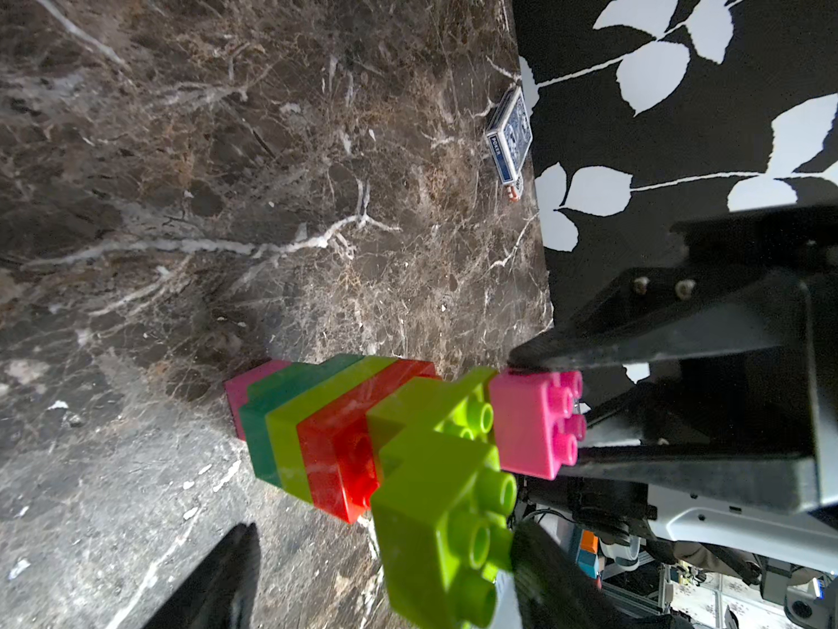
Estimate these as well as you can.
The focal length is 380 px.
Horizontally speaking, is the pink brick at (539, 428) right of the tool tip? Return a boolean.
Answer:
True
